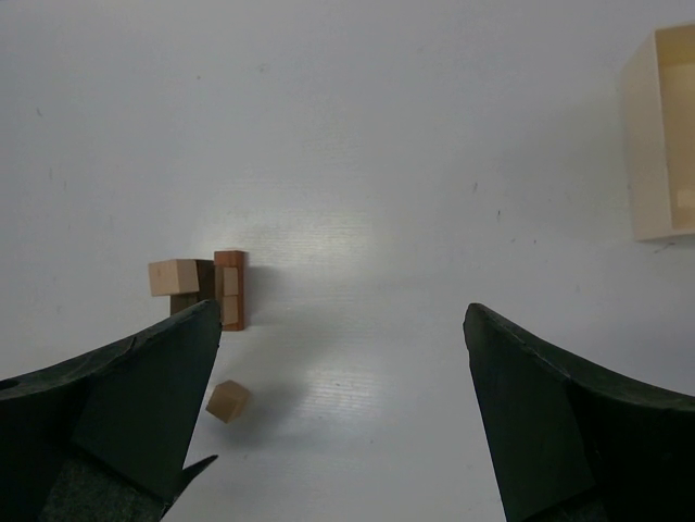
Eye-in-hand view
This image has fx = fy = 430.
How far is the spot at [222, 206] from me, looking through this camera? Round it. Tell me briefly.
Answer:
The spot at [222, 206] is at a depth of 49 centimetres.
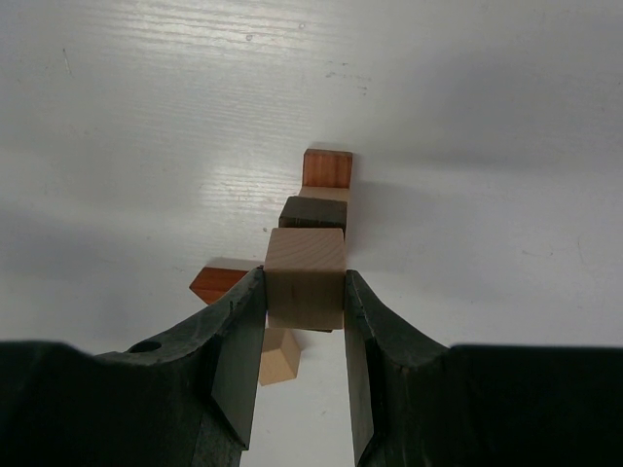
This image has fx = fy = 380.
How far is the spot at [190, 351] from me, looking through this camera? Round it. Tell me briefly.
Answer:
The spot at [190, 351] is at a depth of 7 centimetres.
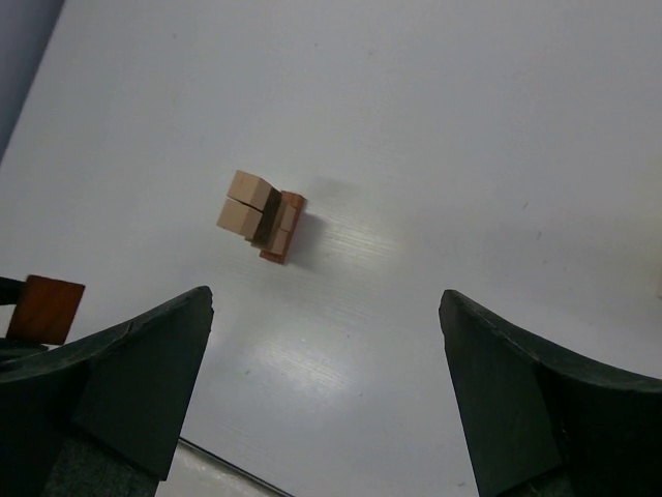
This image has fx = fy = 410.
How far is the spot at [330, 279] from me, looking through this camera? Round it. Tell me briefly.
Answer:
The spot at [330, 279] is at a depth of 50 centimetres.
